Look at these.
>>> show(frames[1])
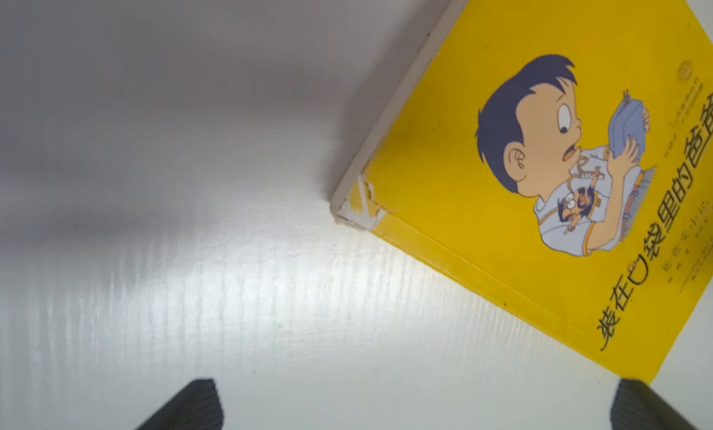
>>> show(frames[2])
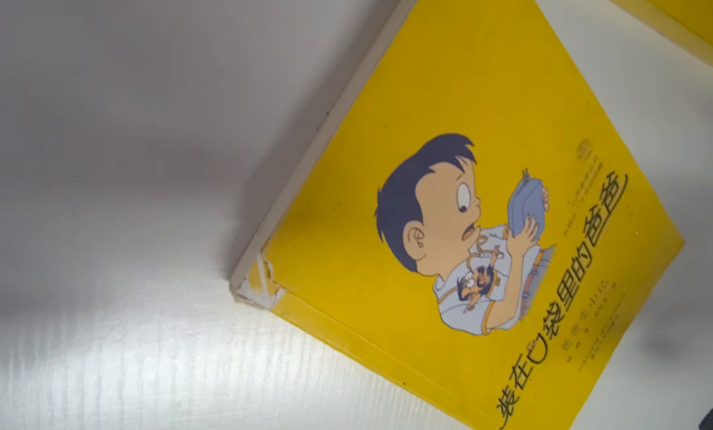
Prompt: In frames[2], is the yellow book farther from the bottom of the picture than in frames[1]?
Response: no

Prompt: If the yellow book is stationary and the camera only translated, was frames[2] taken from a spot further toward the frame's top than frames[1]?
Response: yes

